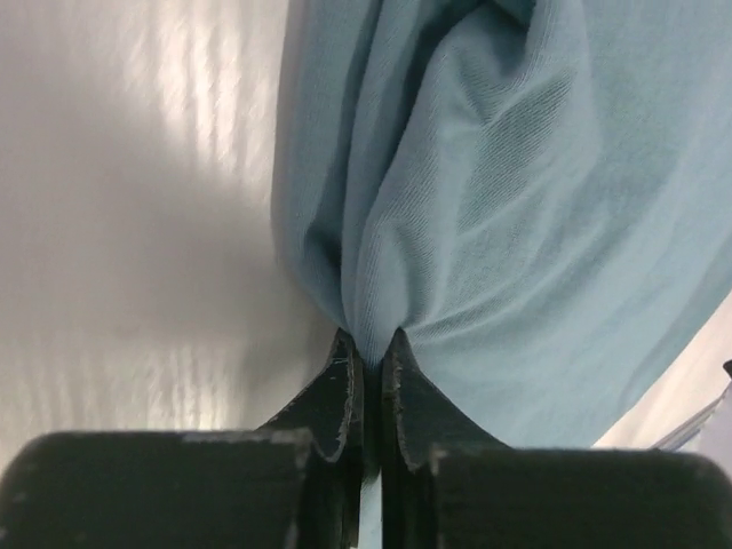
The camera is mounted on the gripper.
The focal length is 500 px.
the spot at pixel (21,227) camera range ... 8.7 centimeters.
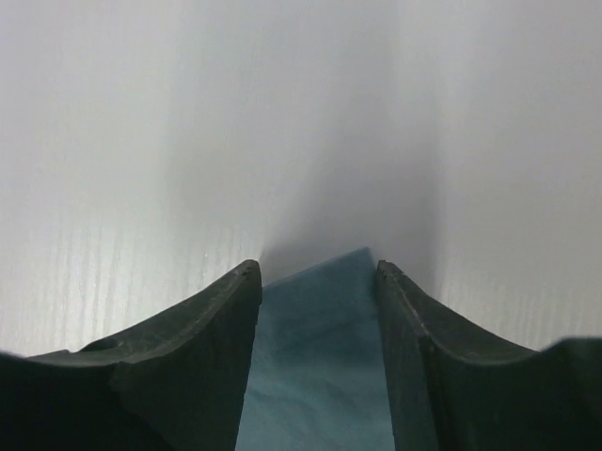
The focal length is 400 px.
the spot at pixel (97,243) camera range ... 16.1 centimeters.
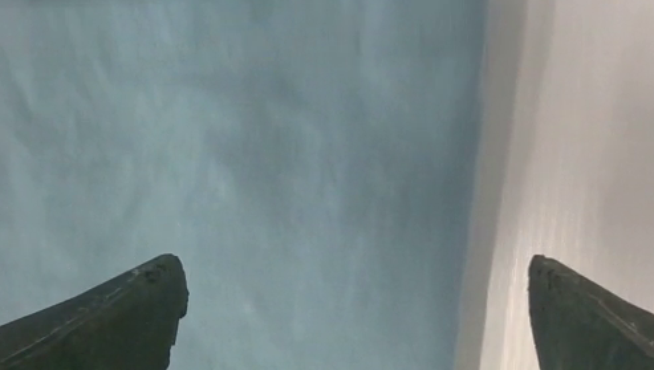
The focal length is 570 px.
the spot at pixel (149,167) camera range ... 25.2 centimeters.
